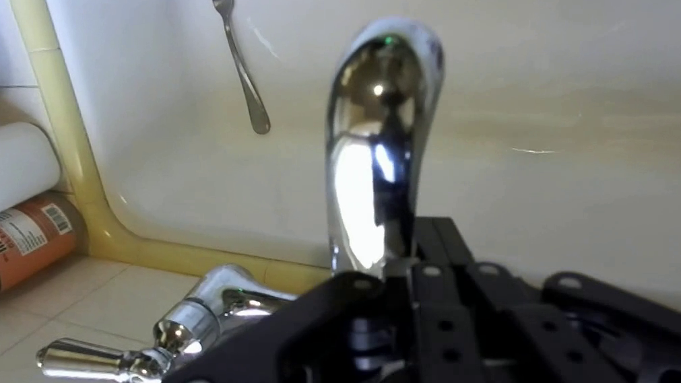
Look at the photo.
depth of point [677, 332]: 101 mm.
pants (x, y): Not in this picture.
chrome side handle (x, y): [85, 361]
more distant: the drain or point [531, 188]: Not in frame.
